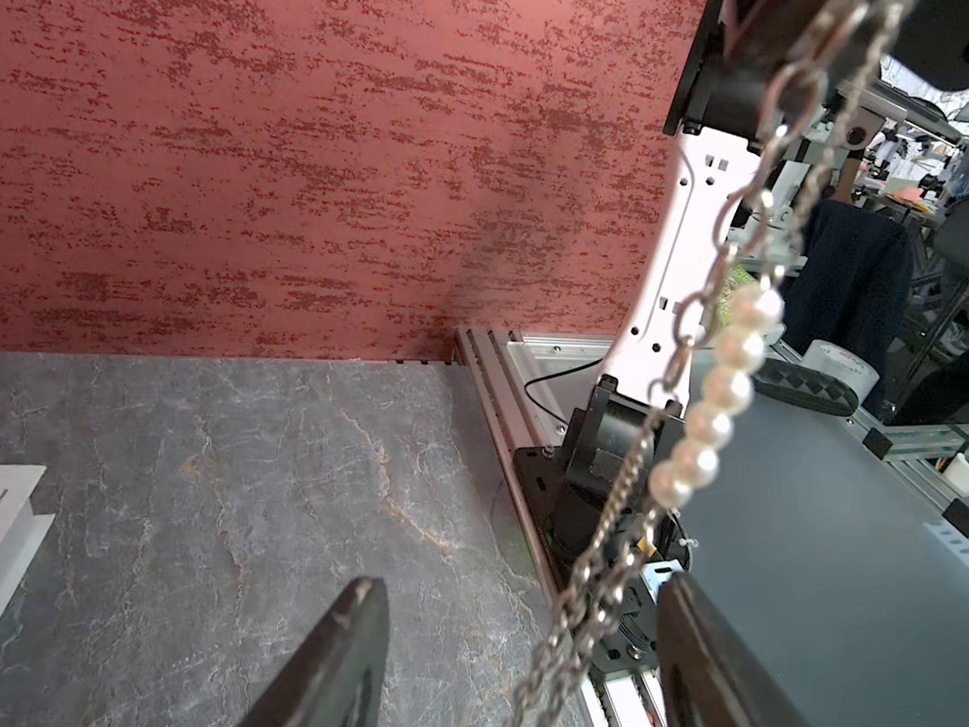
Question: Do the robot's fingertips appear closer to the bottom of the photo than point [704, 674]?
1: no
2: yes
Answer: 1: no

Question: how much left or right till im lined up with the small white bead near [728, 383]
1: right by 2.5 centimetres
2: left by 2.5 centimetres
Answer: 1: right by 2.5 centimetres

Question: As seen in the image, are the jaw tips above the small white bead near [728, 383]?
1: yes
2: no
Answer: 2: no

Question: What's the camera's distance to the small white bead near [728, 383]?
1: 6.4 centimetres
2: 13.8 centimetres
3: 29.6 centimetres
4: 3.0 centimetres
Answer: 1: 6.4 centimetres

